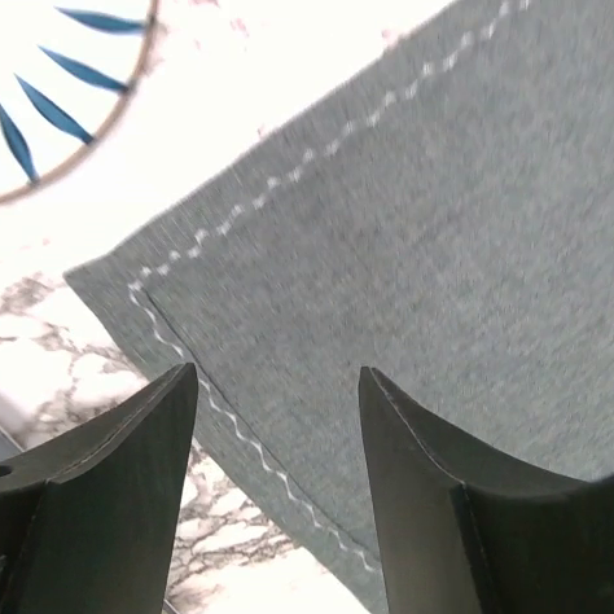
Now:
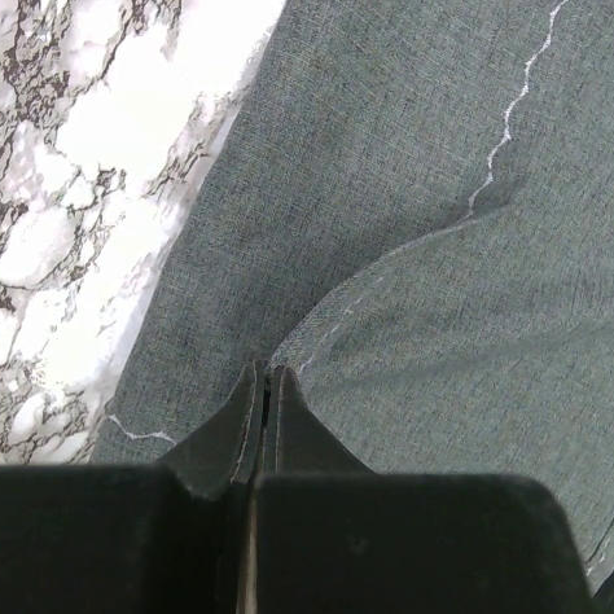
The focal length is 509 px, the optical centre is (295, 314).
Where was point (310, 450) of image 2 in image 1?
on the gripper
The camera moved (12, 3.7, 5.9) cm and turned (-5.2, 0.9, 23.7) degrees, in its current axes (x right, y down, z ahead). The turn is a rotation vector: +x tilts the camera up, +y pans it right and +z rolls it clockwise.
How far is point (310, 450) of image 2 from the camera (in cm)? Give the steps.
Match in image 1: it moves with the camera, so can't triangulate
Estimated depth: about 8.5 cm
